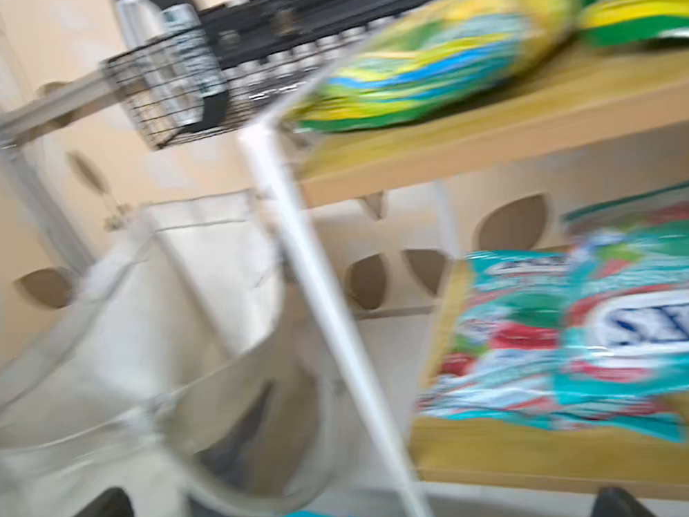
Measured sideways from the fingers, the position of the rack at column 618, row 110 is 8 cm right.
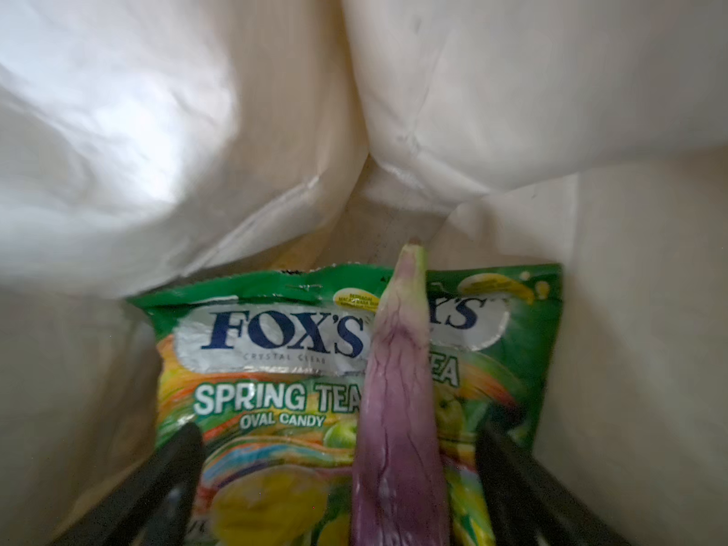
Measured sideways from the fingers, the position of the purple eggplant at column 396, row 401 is 2 cm right.
